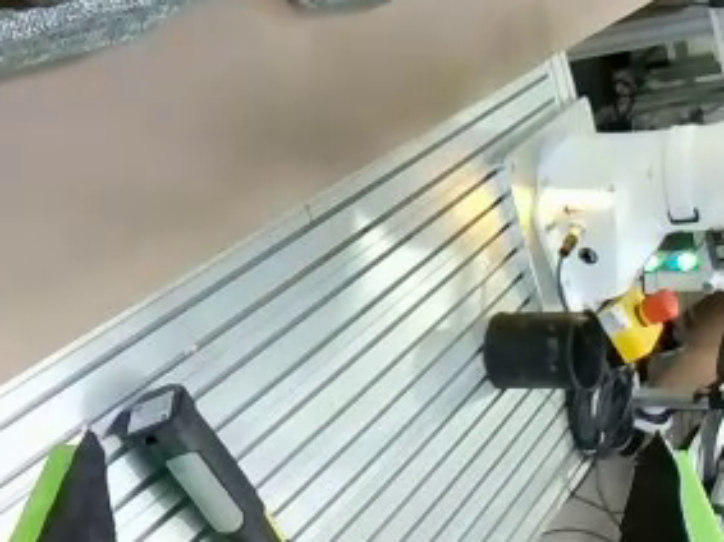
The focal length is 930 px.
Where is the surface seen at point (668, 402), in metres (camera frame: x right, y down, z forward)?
(0.418, 0.180, 1.214)

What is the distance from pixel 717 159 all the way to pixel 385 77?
0.482m

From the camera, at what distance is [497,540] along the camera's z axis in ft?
3.117

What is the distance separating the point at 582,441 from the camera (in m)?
1.097

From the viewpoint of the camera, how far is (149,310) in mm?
606

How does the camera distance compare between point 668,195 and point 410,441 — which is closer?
point 410,441

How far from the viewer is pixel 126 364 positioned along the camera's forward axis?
0.589m

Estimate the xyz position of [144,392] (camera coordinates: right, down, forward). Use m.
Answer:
(-0.143, 0.081, 0.599)

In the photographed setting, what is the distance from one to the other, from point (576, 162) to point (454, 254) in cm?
20.7

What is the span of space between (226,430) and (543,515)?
0.512m

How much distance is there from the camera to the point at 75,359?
1.841 feet

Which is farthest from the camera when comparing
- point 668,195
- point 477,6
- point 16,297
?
point 668,195

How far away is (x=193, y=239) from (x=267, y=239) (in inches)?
9.66

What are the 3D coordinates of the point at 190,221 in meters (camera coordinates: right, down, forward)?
(-0.083, -0.024, 0.446)

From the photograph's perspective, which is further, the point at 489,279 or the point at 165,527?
the point at 489,279

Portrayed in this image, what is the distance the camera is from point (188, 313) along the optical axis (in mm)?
633

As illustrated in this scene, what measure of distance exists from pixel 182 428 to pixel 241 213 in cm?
17.1

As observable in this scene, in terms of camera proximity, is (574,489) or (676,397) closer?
(574,489)

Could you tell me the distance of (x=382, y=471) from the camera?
31.16 inches

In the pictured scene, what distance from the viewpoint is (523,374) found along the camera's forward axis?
926 mm

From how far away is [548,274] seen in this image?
1.016 meters

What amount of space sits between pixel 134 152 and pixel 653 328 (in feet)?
2.714

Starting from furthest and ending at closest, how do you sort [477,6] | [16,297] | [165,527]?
[477,6]
[165,527]
[16,297]
